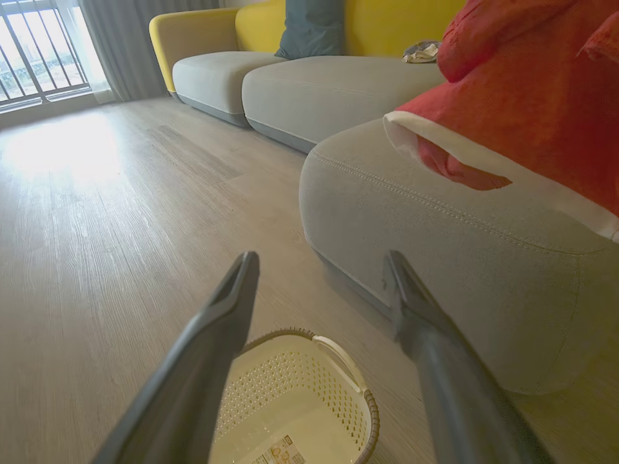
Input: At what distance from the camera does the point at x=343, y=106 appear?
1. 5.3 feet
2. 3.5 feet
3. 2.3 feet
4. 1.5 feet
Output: 2
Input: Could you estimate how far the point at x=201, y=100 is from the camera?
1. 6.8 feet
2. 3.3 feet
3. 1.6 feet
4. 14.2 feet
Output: 1
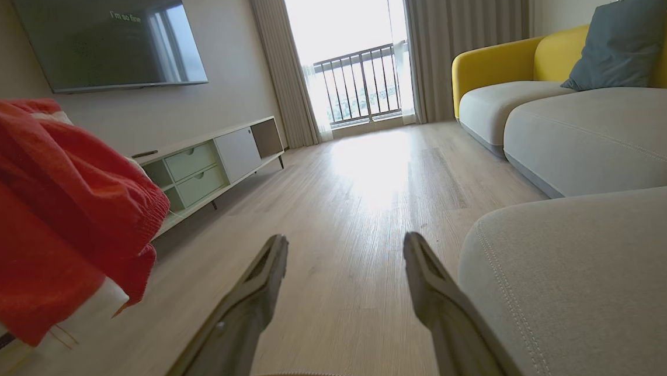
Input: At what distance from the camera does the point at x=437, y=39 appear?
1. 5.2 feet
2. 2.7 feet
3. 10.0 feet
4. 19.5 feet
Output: 3
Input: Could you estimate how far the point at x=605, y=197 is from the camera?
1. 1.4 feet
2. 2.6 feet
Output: 1
